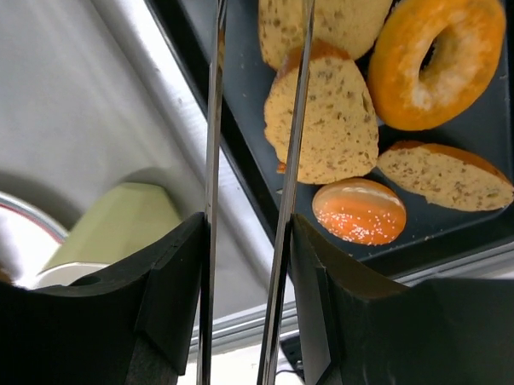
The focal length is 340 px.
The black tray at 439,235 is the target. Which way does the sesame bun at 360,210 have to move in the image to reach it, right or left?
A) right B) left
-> A) right
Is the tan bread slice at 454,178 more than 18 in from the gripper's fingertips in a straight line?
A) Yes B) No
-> B) No
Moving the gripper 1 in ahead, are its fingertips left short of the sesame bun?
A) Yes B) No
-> A) Yes
